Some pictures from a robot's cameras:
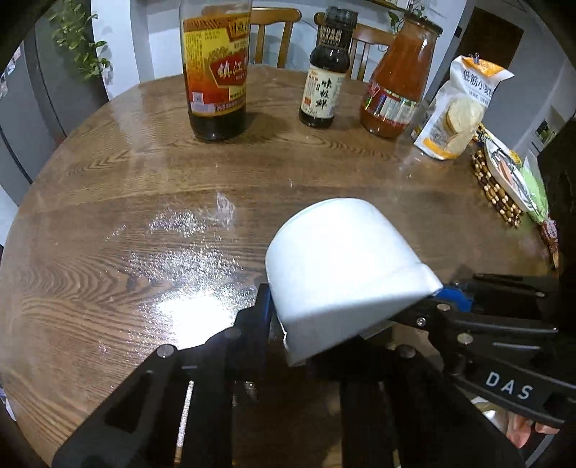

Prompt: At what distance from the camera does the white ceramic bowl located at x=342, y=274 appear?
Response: Close to 7.5 cm.

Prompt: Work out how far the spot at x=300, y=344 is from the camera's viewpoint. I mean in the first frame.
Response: About 7.6 cm from the camera.

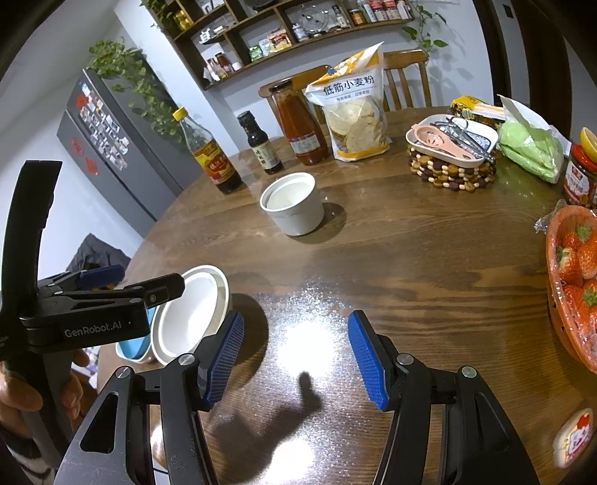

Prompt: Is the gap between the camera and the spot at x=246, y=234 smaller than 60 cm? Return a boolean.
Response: True

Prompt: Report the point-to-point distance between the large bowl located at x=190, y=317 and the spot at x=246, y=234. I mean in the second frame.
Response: About 17.5 cm.

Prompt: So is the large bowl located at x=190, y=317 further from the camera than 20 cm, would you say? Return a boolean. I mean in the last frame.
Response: True

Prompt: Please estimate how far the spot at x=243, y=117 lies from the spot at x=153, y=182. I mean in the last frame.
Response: They're about 114.7 cm apart.

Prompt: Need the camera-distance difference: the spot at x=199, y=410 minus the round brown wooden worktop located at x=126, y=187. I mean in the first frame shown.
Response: Roughly -13.4 cm.

